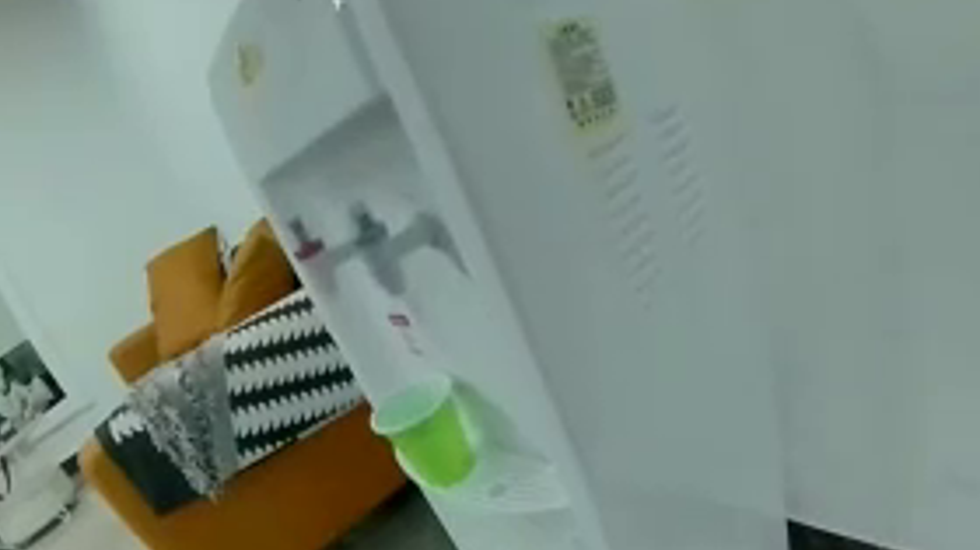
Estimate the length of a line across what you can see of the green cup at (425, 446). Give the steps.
True size ≈ 8.5 cm
Endpoints: (406, 389), (439, 486)
Apparent size = sqrt((439 - 406)^2 + (486 - 389)^2) = 102 px
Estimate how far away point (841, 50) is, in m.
0.325
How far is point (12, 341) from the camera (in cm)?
244.4
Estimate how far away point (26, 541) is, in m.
1.946
